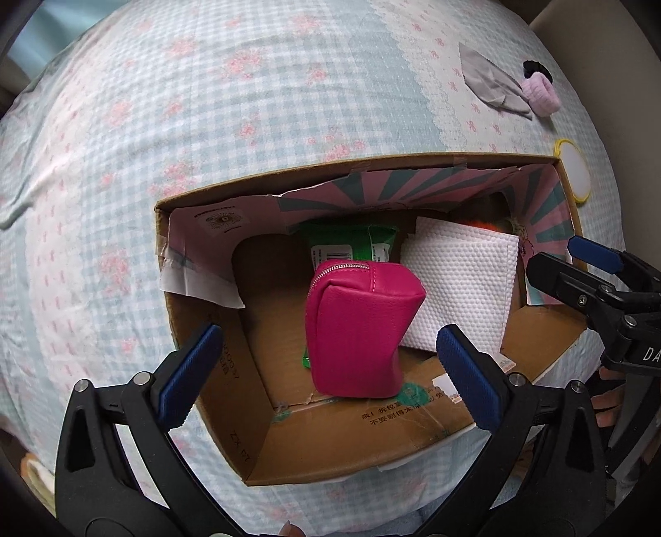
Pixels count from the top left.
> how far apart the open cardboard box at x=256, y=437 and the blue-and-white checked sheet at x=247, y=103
Roughly 292mm.
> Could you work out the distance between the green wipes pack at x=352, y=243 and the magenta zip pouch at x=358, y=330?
Roughly 69mm.
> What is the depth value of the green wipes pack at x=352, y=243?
Roughly 187mm.
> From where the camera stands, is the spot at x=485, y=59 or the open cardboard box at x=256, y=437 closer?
The open cardboard box at x=256, y=437.
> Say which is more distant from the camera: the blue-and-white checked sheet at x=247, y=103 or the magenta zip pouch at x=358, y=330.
The blue-and-white checked sheet.
